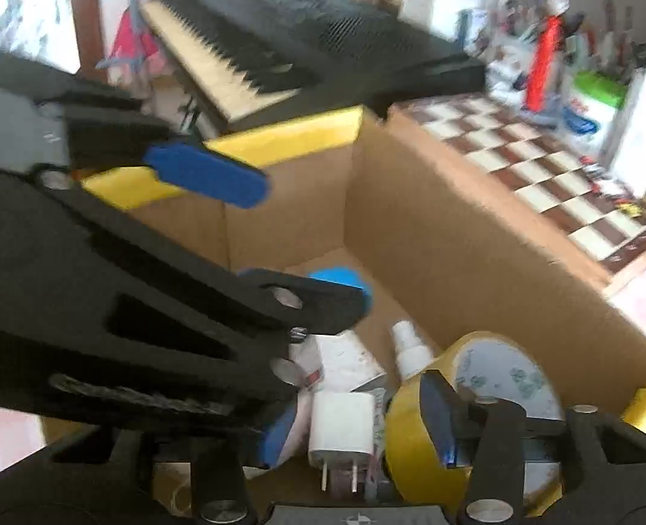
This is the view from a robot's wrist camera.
Looking through the camera, the spot at 596,219 is about 32.8 centimetres away.
The spot at 451,200 is at a depth of 23.2 centimetres.
The scene depth at the spot at 16,37 is 182.9 centimetres.
Of the spot at 312,154 and the spot at 613,411, nearest the camera position is the spot at 613,411.
The z-distance from the camera to the spot at 118,110 is 12.9 centimetres.
The spot at 504,316 appears at a camera distance of 21.9 centimetres.
The distance from the spot at 613,411 to the spot at 504,316 is 7.6 centimetres.
